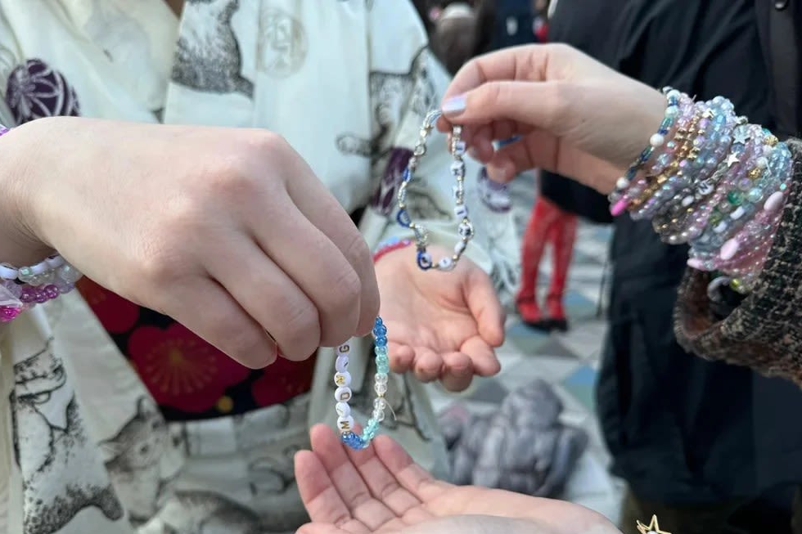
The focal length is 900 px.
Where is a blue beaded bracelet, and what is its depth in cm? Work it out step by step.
Location: (348, 392)
Edge pixels: (351, 447), (376, 318)
Span in pixels = sqrt((376 - 351)^2 + (447 - 318)^2) = 131 px
Real span: about 4.3 cm
Distance from the camera = focal length * real span / span in pixels = 900 * 4.3 / 131 = 29.5 cm
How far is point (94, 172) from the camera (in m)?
0.23
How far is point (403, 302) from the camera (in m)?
0.35
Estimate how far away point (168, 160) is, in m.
0.22
